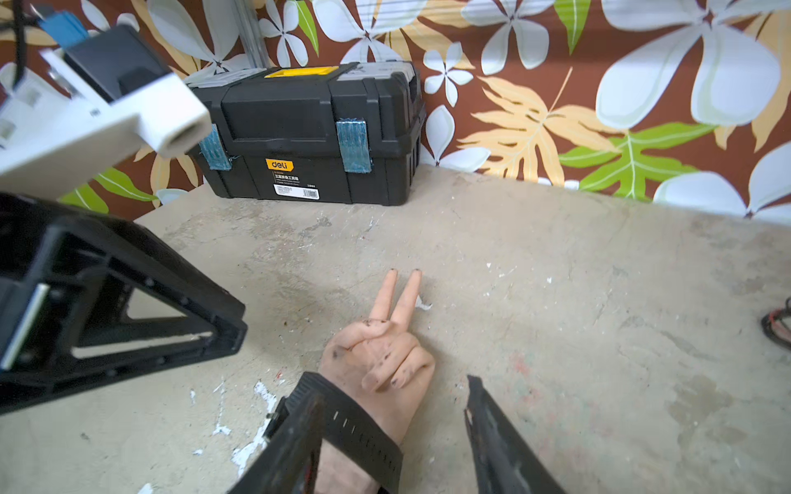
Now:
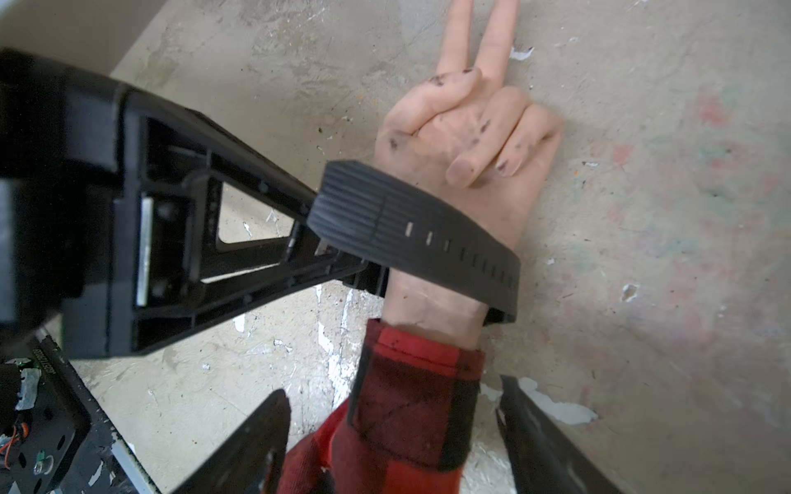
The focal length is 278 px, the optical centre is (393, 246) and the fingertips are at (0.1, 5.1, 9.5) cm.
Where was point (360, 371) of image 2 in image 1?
out of view
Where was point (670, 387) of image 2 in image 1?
out of view
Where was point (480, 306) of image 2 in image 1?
[373, 482]
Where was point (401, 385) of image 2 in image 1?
out of view
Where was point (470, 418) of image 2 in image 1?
out of view
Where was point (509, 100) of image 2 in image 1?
[403, 342]
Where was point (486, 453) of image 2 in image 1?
out of view
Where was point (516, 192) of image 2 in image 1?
[402, 400]
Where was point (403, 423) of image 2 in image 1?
out of view
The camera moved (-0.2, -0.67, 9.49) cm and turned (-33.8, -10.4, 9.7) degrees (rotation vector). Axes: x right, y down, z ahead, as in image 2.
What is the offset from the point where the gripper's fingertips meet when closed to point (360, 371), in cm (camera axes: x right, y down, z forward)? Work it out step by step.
In image 1: out of view, so can't triangulate
Depth ≈ 11.9 cm
Right of the camera ≈ -1.4 cm
Down from the camera ≈ 5.0 cm
Offset = (right, down, depth) - fingertips = (-1.4, 5.0, 11.9) - (0.1, 5.1, 9.5) = (-1.5, -0.1, 2.4) cm
Between the fingers? no
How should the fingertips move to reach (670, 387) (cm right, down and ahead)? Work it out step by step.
In image 1: out of view, so can't triangulate
Depth ≈ 13.0 cm
Right of the camera ≈ 13.0 cm
Down from the camera ≈ 6.2 cm
Offset = (right, down, depth) - fingertips = (13.0, 6.2, 13.0) - (0.1, 5.1, 9.5) = (12.9, 1.1, 3.5) cm
Between the fingers? no
